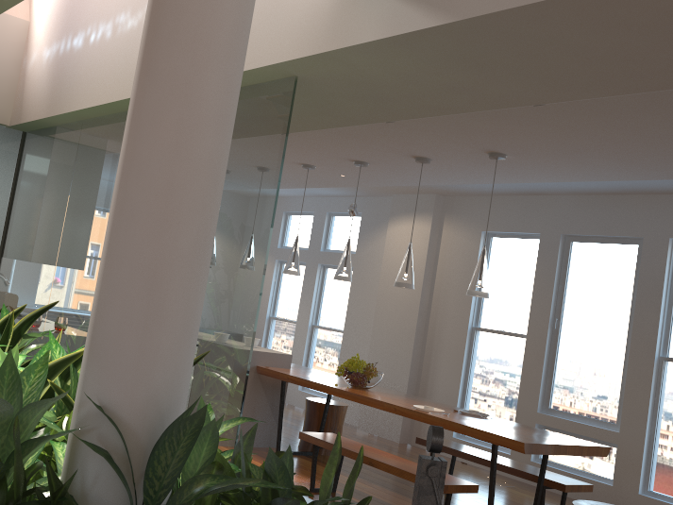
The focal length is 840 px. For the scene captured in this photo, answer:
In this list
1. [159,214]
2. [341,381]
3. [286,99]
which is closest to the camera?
[159,214]

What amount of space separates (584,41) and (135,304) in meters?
1.61

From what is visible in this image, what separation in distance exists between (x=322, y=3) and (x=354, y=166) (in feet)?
12.9

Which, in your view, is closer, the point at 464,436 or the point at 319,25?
the point at 319,25

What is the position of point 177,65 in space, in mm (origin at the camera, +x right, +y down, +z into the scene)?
(-464, -547, 2417)

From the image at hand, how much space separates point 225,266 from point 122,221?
1.37 metres

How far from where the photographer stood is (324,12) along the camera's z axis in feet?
10.6

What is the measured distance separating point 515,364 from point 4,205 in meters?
4.92

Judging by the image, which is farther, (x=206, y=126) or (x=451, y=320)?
(x=451, y=320)

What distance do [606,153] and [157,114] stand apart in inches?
143

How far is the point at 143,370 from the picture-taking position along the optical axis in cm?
237

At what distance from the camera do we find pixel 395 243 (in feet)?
31.3

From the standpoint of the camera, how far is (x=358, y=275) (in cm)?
1015

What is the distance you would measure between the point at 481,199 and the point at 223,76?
6.62 m

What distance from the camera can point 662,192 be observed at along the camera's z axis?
7156 millimetres

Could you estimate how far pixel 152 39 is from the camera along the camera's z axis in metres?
2.46

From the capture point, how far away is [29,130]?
6.28m

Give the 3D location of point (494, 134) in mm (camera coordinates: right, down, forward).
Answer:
(979, -735, 5226)

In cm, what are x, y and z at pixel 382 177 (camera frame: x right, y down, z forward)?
(41, -67, 753)

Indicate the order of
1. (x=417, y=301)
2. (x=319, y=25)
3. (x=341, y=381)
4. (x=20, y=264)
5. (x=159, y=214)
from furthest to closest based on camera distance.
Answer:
(x=417, y=301)
(x=341, y=381)
(x=20, y=264)
(x=319, y=25)
(x=159, y=214)

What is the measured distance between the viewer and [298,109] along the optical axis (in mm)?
4204

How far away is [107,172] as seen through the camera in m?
4.99

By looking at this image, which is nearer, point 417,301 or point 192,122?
point 192,122
